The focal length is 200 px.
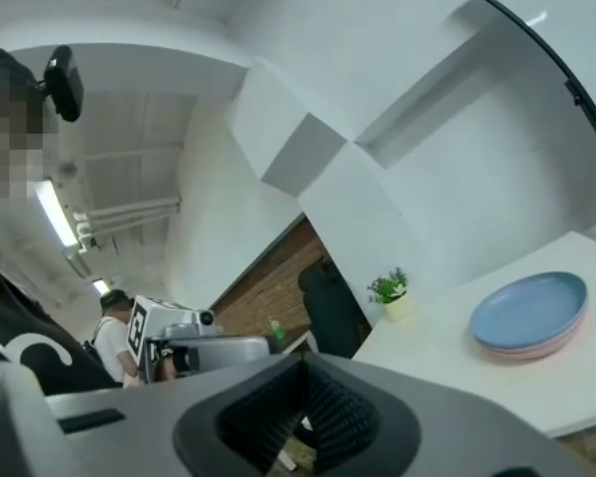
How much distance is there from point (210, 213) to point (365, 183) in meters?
1.658

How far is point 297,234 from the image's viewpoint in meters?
1.436

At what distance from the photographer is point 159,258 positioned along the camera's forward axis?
154.50 inches

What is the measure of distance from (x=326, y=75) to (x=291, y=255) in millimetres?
1166

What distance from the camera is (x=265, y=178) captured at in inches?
40.06

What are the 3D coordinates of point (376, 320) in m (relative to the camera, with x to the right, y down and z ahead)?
(0.385, 0.399, 0.907)

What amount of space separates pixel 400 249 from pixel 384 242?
74mm

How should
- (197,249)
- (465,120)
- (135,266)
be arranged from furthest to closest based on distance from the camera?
(135,266), (197,249), (465,120)

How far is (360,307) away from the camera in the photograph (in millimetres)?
974

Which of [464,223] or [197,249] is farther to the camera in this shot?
[197,249]

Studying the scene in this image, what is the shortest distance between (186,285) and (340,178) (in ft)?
10.678

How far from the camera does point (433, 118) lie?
0.729 m

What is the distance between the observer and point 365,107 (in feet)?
2.571

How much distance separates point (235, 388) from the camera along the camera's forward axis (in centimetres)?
6.6

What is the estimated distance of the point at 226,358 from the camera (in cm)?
14.4

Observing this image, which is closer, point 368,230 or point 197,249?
point 368,230

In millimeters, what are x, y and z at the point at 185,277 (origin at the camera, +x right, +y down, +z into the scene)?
(-1885, 619, 3112)

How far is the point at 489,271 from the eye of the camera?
2.203 ft

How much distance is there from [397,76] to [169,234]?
3.735 metres

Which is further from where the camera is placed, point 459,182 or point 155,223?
point 155,223

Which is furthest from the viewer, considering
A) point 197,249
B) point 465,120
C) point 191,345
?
point 197,249

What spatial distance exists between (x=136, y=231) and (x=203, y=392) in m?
3.923

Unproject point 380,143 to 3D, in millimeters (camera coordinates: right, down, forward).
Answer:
(399, -474, 919)
